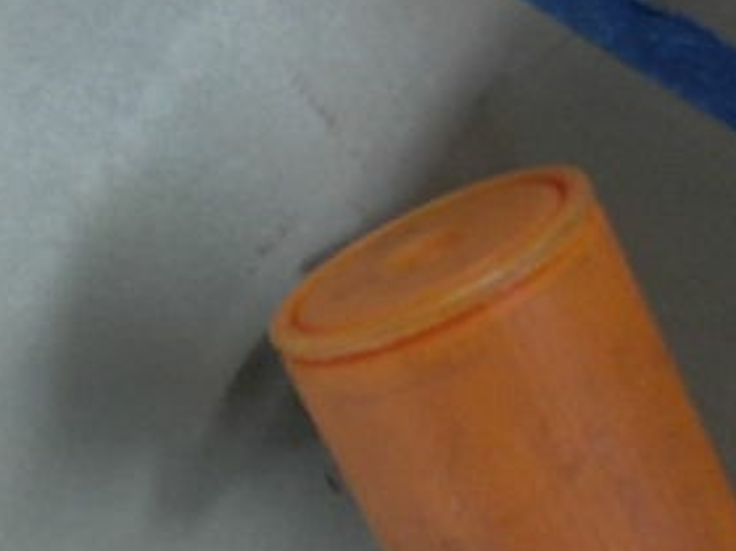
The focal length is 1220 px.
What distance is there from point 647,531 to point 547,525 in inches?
0.50

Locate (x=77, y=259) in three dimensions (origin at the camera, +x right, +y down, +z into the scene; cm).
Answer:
(-4.3, -0.2, 18.1)

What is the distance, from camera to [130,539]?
0.636 feet

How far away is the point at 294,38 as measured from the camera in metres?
0.17

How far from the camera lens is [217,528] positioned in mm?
194

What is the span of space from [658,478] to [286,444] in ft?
0.20

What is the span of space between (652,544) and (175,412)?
0.244 ft

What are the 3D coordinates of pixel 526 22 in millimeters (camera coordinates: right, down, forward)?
(23, -36, 173)

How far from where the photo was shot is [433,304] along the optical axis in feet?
0.47

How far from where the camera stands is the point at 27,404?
0.614ft

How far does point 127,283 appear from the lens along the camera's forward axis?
18.2 centimetres

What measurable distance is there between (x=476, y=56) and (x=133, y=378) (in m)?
0.07

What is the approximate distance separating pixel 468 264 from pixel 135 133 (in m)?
0.06

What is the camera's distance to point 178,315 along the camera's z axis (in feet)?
0.60

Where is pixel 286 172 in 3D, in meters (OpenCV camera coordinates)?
(-0.012, -0.015, 0.178)

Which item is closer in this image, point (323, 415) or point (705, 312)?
point (323, 415)

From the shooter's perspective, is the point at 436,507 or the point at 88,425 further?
the point at 88,425

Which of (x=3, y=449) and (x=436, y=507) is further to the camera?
(x=3, y=449)

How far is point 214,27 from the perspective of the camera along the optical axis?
0.565 ft

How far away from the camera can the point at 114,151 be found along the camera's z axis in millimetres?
177

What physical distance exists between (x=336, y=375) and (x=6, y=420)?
66mm
